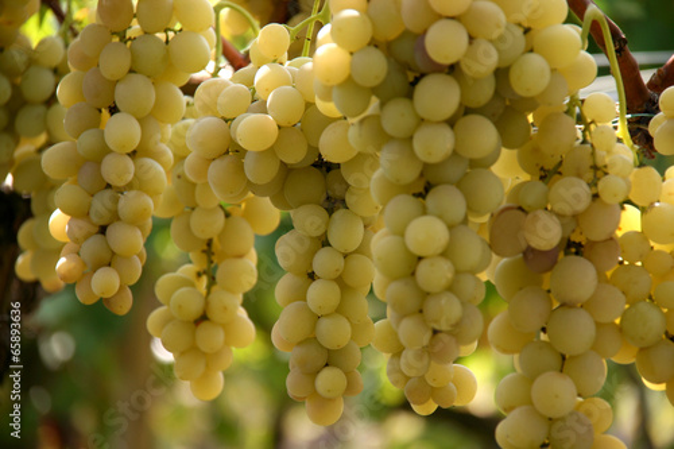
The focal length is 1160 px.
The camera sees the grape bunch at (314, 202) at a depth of 21.8 inches.
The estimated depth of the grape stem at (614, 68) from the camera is 20.5 inches.
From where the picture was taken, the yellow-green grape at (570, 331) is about 18.8 inches away.
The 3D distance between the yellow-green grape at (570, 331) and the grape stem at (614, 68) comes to 4.9 inches.
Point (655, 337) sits 19.6 inches from the camera.
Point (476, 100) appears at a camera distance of 18.6 inches.
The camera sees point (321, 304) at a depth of 21.4 inches.
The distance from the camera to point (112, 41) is 24.3 inches.
